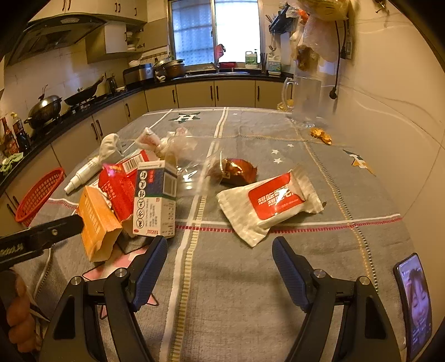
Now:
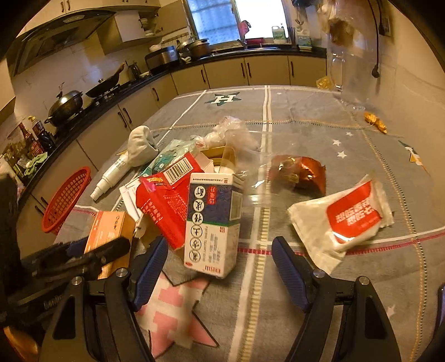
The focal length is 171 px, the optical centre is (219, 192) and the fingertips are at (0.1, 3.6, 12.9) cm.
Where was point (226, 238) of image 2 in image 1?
[161, 206]
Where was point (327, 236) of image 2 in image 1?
[250, 215]
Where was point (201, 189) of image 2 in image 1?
[144, 173]
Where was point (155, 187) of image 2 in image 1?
[114, 173]
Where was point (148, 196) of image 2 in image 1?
[108, 179]
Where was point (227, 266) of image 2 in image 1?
[164, 230]
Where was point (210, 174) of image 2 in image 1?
[151, 162]
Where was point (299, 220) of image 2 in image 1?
[225, 203]
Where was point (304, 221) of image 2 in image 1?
[231, 204]
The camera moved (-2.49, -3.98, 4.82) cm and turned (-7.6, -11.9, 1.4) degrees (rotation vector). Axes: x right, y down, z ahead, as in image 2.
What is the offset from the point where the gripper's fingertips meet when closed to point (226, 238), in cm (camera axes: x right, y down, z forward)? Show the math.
Match in image 1: (161, 206)
Lens distortion: small
With the camera's turn undone = (161, 206) rotated by (7.6, 11.9, -1.4) degrees = (199, 184)
Disparity in y = 184 − 238 = -54 px
Pixels from centre = 184 − 192 = -8 px
Depth = (focal length × move down − pixels from centre × move ahead) / disparity = (171 × (-3.98) − (-8) × 4.82) / (-54) = (-680.58 − (-38.56)) / (-54) = -642.02 / (-54) = 11.9 cm
Right of the camera = (x − centre x) × depth / focal length = (226 − 219) × 11.9 / 171 = 0.5 cm
Down from the camera = (y − centre y) × depth / focal length = (238 − 192) × 11.9 / 171 = 3.2 cm
Offset = (right, down, depth) − fingertips = (0.5, 3.2, 11.9) − (0.1, 3.6, 12.9) = (0.4, -0.4, -1.0) cm
Between the fingers? yes
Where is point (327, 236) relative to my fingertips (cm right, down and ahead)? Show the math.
Match in image 1: (250, 215)
Lens distortion: too large to triangulate
Depth by eye ≈ 12.9 cm
Right of the camera ≈ 9.8 cm
Down from the camera ≈ 4.0 cm
Offset = (right, down, depth) − fingertips = (9.8, 4.0, 12.9) − (0.1, 3.6, 12.9) = (9.7, 0.4, 0.0) cm
Between the fingers? no
